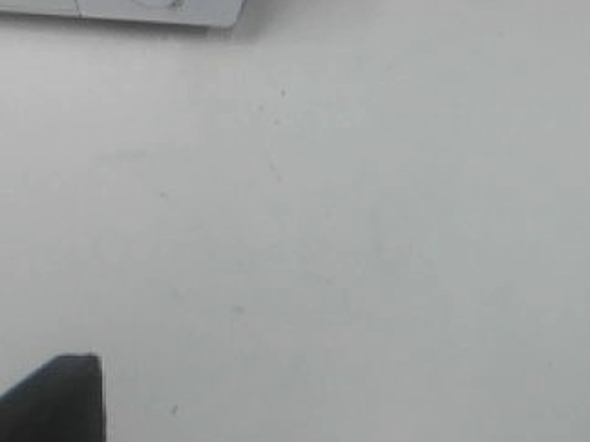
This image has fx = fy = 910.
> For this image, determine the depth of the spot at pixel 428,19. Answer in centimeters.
55.4 centimeters
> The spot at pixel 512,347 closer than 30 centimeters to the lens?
No
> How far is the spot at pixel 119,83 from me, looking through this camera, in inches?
21.0 inches
